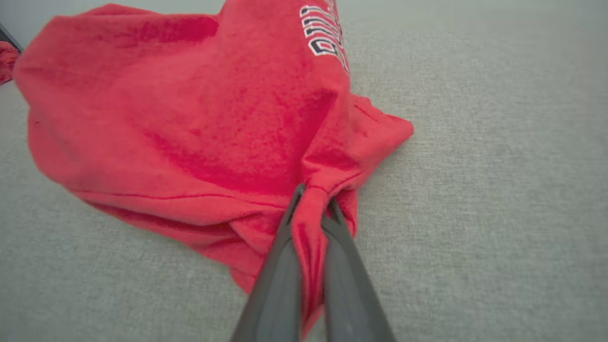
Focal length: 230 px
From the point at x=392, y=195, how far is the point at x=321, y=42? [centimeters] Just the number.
8.8
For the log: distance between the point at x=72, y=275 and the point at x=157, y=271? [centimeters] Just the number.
5.5
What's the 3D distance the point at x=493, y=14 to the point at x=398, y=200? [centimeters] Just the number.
31.5
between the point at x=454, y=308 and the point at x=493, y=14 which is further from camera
point at x=493, y=14
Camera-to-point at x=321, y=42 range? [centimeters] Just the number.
11.3
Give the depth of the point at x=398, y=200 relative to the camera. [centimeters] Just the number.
12.9
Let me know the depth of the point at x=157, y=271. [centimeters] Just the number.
12.3
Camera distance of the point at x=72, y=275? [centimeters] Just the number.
12.8
